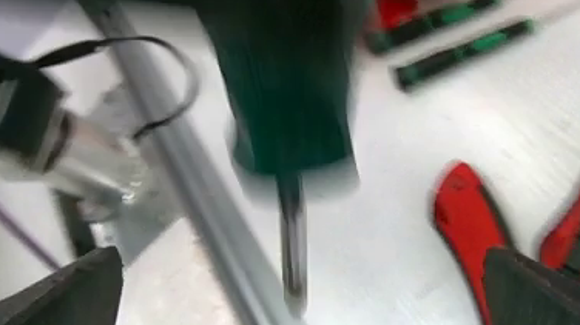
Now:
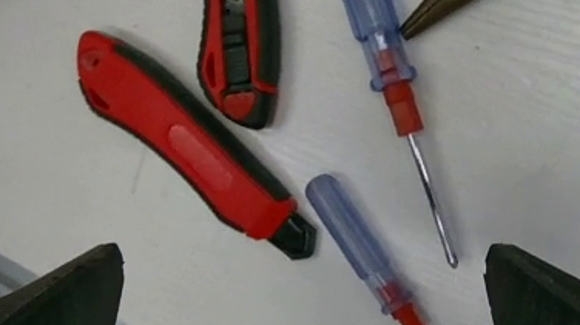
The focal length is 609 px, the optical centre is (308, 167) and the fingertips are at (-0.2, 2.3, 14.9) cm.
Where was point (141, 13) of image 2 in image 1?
[508, 170]
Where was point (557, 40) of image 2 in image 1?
out of view
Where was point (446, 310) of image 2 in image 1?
out of view
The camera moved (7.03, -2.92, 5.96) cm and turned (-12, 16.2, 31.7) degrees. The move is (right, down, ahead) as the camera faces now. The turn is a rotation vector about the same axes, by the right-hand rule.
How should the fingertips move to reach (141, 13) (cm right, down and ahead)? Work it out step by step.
Match in image 1: (508, 170)
Lens distortion: small
With the camera's turn undone = (508, 170) rotated by (12, -16.2, -31.7) degrees = (278, -10)
Disparity in x = 278 - 141 = 137 px
Pixels from centre = 278 - 308 = -30 px
Depth = (focal length * move right - pixels from centre * move ahead) / disparity = (609 * 7.03 - (-30) * 5.96) / 137 = (4281.27 - (-178.8)) / 137 = 4460.07 / 137 = 32.6 cm
Right of the camera = (x - centre x) * depth / focal length = (141 - 308) * 32.6 / 609 = -8.9 cm
Down from the camera = (y - centre y) * depth / focal length = (13 - 167) * 32.6 / 609 = -8.2 cm
From the fingertips = (right, down, depth) - fingertips = (-8.9, -8.2, 32.6) - (-0.2, 2.3, 14.9) = (-8.7, -10.5, 17.7) cm
Would the fingertips close on that exact spot? no
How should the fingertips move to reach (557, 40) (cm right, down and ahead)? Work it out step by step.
Match in image 1: out of view, so can't triangulate
Depth ~ 24.5 cm
Right of the camera = (x - centre x) * depth / focal length = (557 - 308) * 24.5 / 609 = 10.0 cm
Down from the camera = (y - centre y) * depth / focal length = (40 - 167) * 24.5 / 609 = -5.1 cm
From the fingertips = (right, down, depth) - fingertips = (10.0, -5.1, 24.5) - (-0.2, 2.3, 14.9) = (10.2, -7.4, 9.6) cm
Would the fingertips close on that exact spot? no
